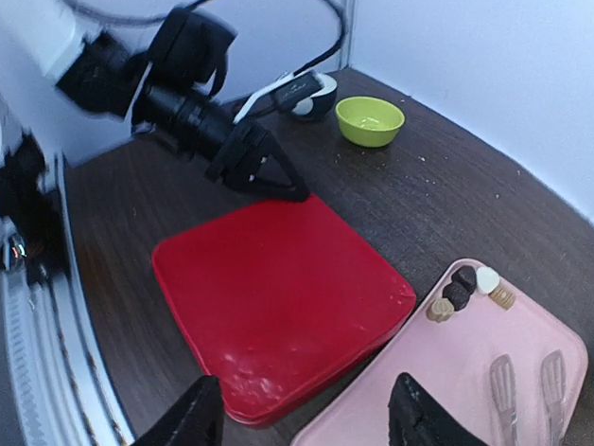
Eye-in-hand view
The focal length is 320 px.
Of the point at <189, 406> and the red box near <275, 296>, the one with the larger depth is the red box near <275, 296>.
The additional distance from the camera to the point at <409, 345>, beyond the point at <273, 365>, is 75 mm.
Out of the point at <477, 353> and the point at <94, 44>, closest to the camera is the point at <94, 44>.
Looking through the camera, the point at <464, 317> is about 306 mm away.
The camera sees the point at <64, 290> at a depth of 317 mm.
The red box near <275, 296> and the point at <409, 345> sit about 146 mm from each other.
